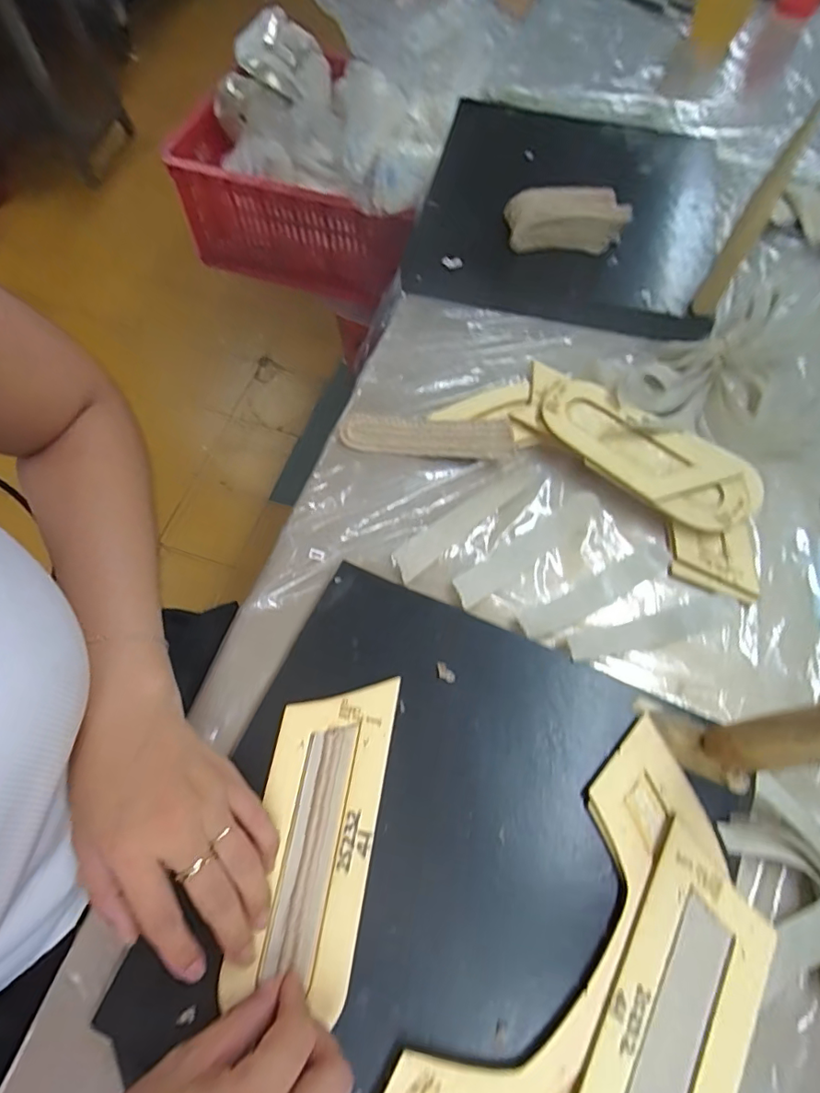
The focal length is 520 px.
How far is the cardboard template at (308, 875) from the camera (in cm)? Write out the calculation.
Edges: (391, 679), (326, 1029)
Actual size ≈ 21.1 cm
Apparent size = √((391 − 326)² + (1029 − 679)²) = 356 px
Depth = focal length × actual size ÷ apparent size = 520 × 21.1 ÷ 356 = 30.8 cm
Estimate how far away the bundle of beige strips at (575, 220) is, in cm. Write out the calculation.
Edges: (503, 216), (632, 216)
Actual size ≈ 12.5 cm
Apparent size = 632 − 503 = 129 px
Depth = focal length × actual size ÷ apparent size = 520 × 12.5 ÷ 129 = 50.4 cm
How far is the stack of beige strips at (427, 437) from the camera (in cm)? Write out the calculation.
Edges: (337, 434), (514, 442)
Actual size ≈ 14.9 cm
Apparent size = √((514 − 337)² + (442 − 434)²) = 177 px
Depth = focal length × actual size ÷ apparent size = 520 × 14.9 ÷ 177 = 43.8 cm
